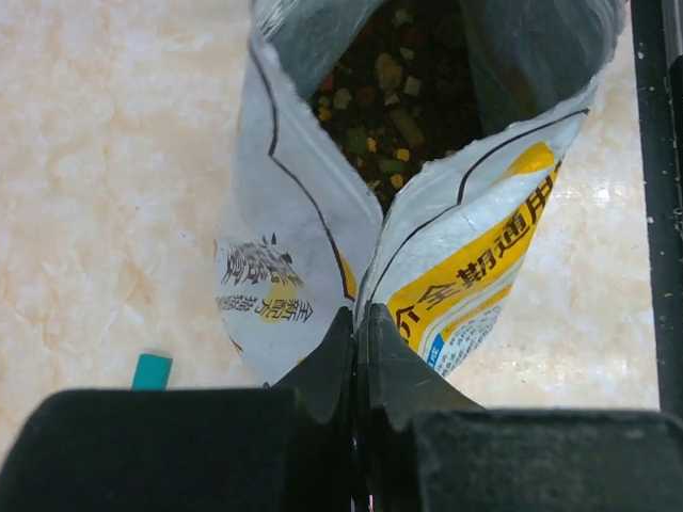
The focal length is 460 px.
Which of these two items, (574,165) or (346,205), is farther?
(574,165)

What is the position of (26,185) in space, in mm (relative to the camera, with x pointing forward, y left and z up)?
(459, 306, 69)

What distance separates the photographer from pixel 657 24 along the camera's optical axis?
41.6cm

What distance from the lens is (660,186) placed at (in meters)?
0.393

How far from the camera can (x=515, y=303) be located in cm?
38.4

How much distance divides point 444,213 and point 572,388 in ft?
0.998

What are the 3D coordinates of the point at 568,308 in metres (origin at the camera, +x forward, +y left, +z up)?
(0.379, -0.192, -0.045)

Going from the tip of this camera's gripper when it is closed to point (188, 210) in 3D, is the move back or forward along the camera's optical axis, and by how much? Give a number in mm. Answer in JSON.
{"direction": "forward", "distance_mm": 285}

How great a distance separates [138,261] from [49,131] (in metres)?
0.167

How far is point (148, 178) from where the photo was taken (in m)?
0.444

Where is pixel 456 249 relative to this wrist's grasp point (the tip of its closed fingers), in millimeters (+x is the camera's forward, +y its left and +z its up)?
(-1, -30, 22)

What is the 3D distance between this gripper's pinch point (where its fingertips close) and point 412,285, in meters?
0.018

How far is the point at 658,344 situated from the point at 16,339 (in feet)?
1.862

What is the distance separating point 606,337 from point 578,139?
0.176 m

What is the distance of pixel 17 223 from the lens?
1.487ft

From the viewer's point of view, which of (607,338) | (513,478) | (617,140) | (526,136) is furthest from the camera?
(617,140)

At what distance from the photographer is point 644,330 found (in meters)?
0.368

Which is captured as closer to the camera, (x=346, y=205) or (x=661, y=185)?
(x=346, y=205)

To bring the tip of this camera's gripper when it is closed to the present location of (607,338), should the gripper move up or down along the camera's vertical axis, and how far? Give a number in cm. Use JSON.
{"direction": "down", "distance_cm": 4.9}

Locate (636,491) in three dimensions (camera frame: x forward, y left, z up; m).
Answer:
(0.030, -0.020, -0.016)

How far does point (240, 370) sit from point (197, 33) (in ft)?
1.090

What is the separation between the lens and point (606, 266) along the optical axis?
0.380m

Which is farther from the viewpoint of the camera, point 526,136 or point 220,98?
point 220,98

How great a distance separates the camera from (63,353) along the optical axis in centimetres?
42.5

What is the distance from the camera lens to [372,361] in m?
0.102

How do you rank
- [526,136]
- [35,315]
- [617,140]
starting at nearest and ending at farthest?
[526,136], [617,140], [35,315]

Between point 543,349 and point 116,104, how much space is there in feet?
1.508
